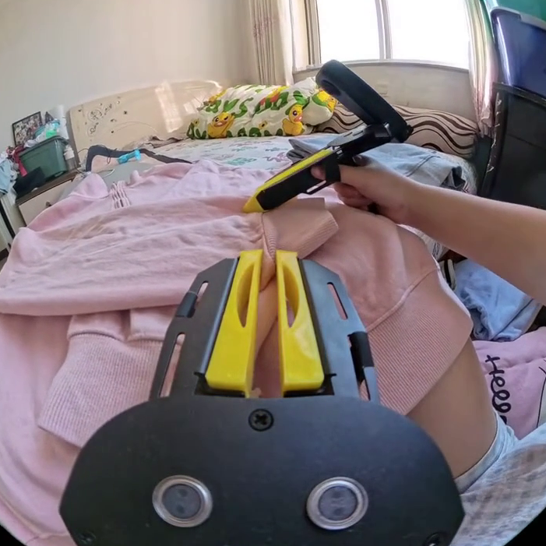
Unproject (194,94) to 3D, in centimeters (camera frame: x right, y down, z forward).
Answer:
(-93.3, -208.2, 192.3)

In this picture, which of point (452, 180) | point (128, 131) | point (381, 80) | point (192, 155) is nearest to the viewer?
point (452, 180)

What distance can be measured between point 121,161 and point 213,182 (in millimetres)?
1404

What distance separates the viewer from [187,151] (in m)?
1.127

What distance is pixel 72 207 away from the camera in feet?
1.318

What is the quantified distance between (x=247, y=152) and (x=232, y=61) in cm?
249.6

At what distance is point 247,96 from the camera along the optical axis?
1.391 meters

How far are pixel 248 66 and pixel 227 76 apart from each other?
303mm

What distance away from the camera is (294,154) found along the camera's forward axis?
0.614 metres

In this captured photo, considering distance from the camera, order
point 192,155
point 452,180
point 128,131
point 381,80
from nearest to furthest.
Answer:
point 452,180 < point 192,155 < point 381,80 < point 128,131

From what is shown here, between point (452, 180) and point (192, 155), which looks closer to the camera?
point (452, 180)

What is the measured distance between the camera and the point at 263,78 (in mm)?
1844

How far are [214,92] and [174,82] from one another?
1.685 ft

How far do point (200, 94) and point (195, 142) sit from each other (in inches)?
44.86

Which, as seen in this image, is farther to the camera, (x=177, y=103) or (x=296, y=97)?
(x=177, y=103)

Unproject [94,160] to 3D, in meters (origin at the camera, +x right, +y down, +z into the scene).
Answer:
(-1.423, -0.855, 1.221)

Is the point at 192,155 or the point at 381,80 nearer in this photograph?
the point at 192,155

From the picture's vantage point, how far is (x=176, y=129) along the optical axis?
1.993 m

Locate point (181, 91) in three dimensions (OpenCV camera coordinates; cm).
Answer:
(-106.7, -206.6, 182.1)

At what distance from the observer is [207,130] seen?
1490mm

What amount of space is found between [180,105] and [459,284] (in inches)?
114.66

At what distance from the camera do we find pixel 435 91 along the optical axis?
0.938 m

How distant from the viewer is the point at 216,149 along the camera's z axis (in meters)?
0.963
